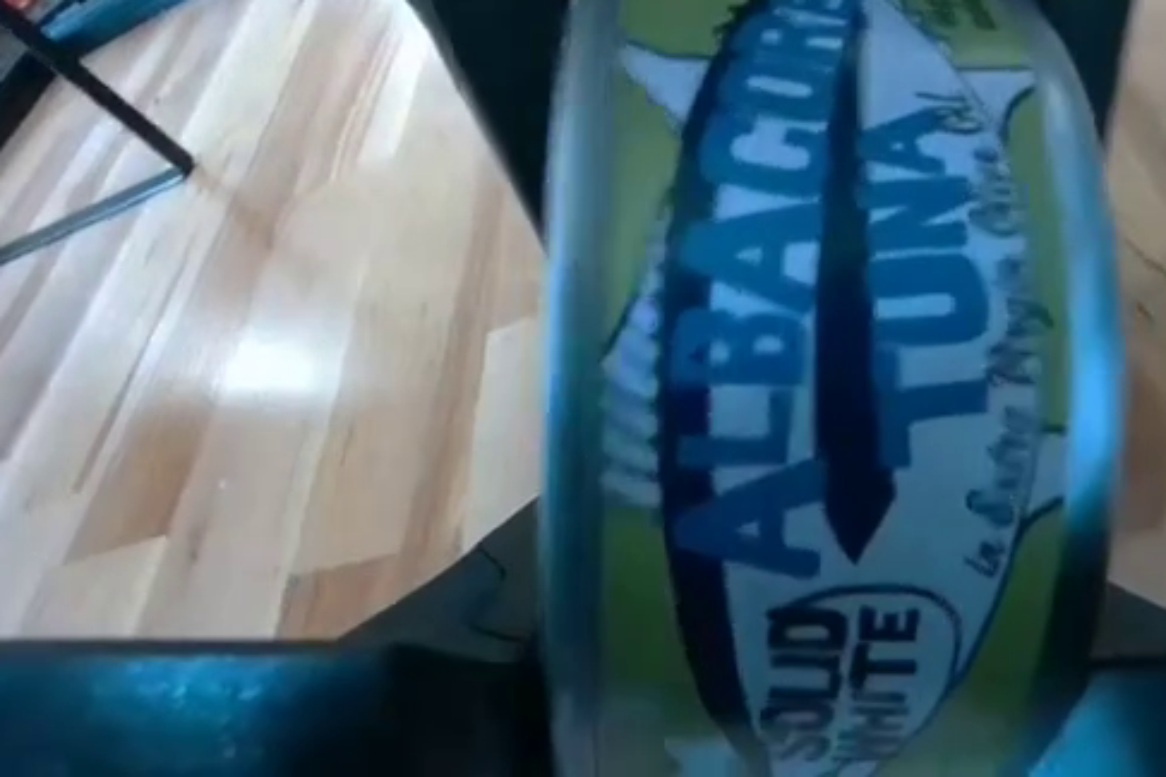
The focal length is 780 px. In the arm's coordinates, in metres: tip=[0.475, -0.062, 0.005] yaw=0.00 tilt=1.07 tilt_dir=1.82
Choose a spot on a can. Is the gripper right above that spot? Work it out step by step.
Can: at (838, 341)
Going straight down, the gripper lands at: (779, 535)
Error right in the image ≈ 0.025 m
Error up in the image ≈ -0.019 m (measured parallel to the ground, though from here the point appears above the landing spot)
Image right, in the arm's axes = (cos(yaw), sin(yaw)) = (cos(0.00), sin(0.00)) = (1.000, 0.000)
Image up, in the arm's axes = (-sin(yaw), cos(yaw)) = (0.000, 1.000)
Move = error right · image right + error up · image up = 0.025 · (1.000, 0.000) + (-0.019) · (0.000, 1.000) = (0.025, -0.019) m
Target = tip + move = (0.475, -0.062) + (0.025, -0.019) = (0.500, -0.081) m
Length of the move = √(0.025² + (-0.019)²) = 0.031 m
Lined up (within 0.02 m)? 0.031 ≥ 0.02, so no
